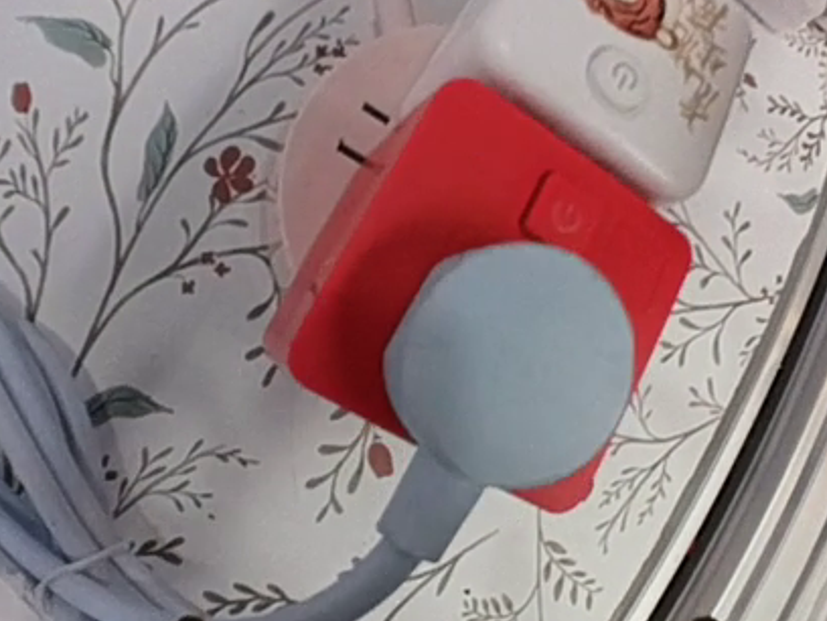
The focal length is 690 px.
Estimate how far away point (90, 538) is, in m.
0.143
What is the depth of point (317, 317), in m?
0.107
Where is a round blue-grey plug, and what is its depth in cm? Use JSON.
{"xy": [513, 360], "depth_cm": 9.6}
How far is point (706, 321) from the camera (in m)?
0.242
